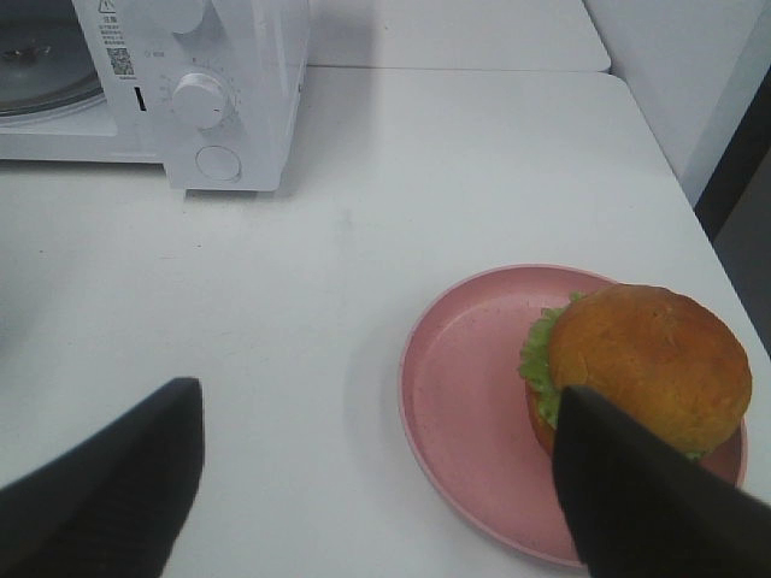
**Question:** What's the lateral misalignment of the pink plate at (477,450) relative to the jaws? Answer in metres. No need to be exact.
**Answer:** right by 0.05

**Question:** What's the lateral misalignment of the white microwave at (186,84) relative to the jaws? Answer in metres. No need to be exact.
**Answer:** left by 0.14

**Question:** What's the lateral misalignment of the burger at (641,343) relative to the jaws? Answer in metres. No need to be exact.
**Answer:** right by 0.13

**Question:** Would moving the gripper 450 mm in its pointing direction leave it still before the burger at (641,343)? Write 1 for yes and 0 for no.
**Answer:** 0

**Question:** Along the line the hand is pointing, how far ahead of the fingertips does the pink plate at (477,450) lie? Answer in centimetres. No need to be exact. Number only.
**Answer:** 21

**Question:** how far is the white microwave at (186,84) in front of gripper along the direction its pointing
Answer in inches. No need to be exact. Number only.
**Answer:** 14

